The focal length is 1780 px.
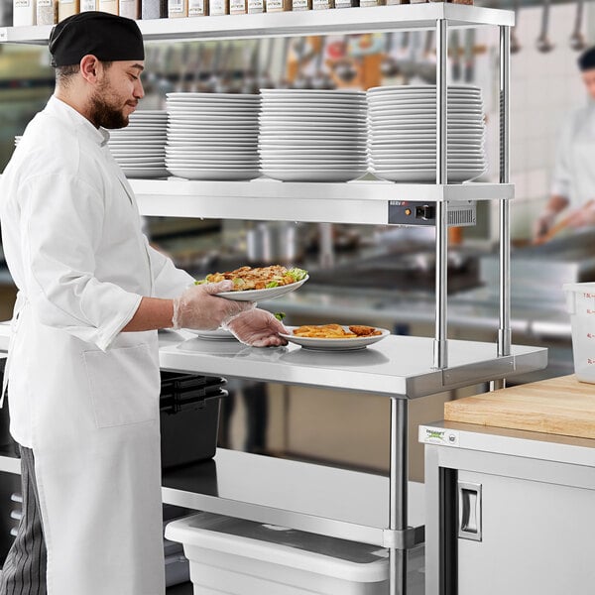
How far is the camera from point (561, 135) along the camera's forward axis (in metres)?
7.82

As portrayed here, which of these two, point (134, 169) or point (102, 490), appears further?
point (134, 169)

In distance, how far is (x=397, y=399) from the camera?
3.98 meters

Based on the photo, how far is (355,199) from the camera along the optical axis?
4.19 metres

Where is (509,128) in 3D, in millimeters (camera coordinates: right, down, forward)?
(521, -416, 4368)

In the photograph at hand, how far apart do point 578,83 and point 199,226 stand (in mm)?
2652

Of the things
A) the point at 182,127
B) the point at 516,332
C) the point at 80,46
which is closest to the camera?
the point at 80,46

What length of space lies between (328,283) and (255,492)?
4.32 m

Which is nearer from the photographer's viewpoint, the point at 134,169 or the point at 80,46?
the point at 80,46

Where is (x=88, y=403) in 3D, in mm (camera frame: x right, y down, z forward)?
(-461, 233, 3920)

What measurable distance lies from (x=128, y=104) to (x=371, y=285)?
488cm

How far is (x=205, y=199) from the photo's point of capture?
4668 millimetres

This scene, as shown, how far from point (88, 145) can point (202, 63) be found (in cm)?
520

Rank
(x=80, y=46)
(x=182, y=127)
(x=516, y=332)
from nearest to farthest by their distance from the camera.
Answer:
(x=80, y=46), (x=182, y=127), (x=516, y=332)

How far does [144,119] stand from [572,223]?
3322 millimetres

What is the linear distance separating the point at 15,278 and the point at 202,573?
1044 millimetres

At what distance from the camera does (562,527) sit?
3.54 m

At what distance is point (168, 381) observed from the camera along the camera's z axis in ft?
16.6

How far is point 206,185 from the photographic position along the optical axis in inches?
181

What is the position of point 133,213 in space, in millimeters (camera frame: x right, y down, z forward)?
(-371, -189, 4009)

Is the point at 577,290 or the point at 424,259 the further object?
the point at 424,259

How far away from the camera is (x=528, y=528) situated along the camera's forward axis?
3.62 m

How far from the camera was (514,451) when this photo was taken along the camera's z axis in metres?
3.61
